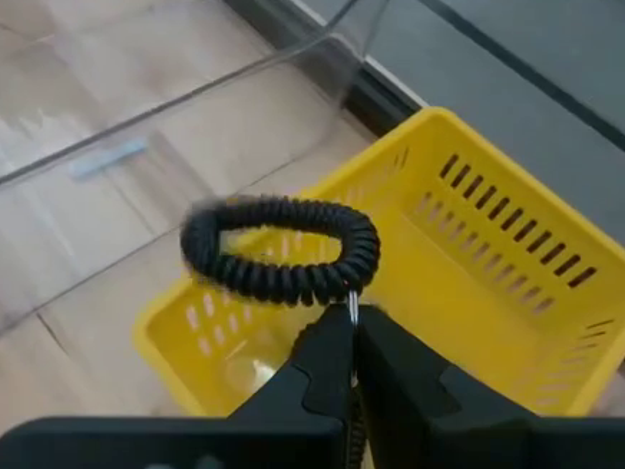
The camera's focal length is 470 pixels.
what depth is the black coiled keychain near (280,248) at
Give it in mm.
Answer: 175 mm.
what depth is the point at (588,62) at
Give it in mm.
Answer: 1709 mm.
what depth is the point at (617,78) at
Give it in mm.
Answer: 1683 mm.
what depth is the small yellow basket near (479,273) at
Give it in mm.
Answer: 217 mm.
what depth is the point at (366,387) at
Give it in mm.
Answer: 88 mm.
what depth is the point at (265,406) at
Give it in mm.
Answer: 60 mm.
